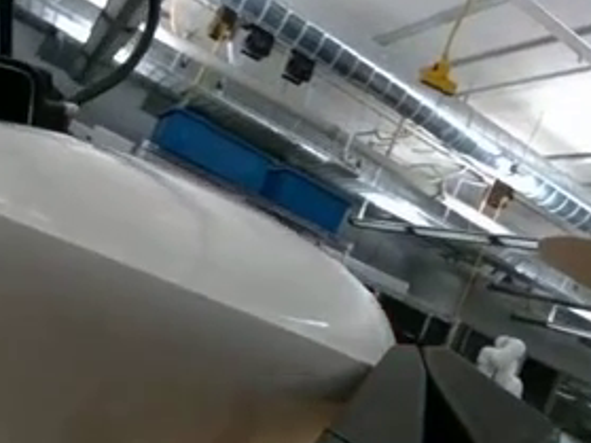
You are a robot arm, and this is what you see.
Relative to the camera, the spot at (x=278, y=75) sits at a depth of 4.42 meters.
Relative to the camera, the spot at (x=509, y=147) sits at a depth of 4.34 meters.
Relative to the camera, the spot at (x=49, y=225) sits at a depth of 0.10 meters.
